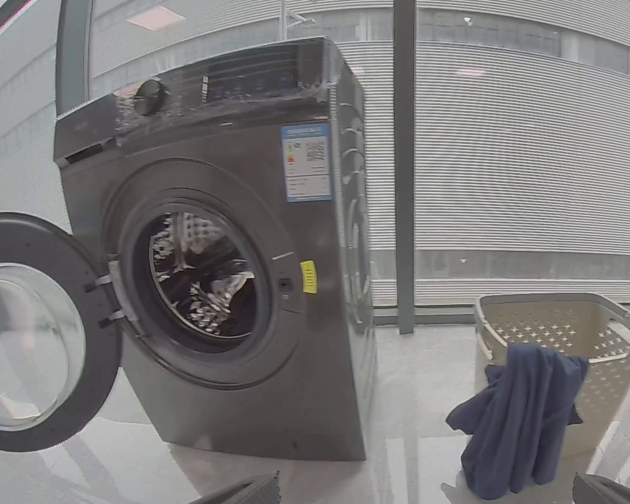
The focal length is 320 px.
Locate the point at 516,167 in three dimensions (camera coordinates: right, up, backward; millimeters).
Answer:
(760, 372, -1078)

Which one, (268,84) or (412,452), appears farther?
(412,452)

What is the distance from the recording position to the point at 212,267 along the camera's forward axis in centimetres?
92.2

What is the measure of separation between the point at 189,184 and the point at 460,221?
3.321 ft

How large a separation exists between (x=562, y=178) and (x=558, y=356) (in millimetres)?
989

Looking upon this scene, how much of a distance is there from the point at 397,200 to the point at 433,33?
66.1 centimetres

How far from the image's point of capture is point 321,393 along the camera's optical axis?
0.595 m

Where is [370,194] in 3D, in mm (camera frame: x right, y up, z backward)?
(205, 225, -1226)

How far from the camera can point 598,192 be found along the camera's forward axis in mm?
998

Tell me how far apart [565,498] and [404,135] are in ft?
3.733

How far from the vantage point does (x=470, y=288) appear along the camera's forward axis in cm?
124.8

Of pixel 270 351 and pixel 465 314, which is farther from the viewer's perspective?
pixel 465 314

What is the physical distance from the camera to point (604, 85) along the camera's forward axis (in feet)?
2.914

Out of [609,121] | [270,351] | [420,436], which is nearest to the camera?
[270,351]

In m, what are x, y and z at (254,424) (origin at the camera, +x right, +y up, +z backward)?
(-0.156, -0.379, -0.669)

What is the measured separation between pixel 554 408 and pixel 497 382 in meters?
0.123

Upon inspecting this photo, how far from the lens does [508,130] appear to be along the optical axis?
1.053 m

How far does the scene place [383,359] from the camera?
1.057m

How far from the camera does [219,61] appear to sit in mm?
470

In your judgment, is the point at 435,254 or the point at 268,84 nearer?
the point at 268,84

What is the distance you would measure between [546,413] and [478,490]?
22.9 centimetres

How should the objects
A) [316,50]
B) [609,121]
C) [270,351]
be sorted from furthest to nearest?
1. [609,121]
2. [270,351]
3. [316,50]

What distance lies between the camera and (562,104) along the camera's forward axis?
0.964m
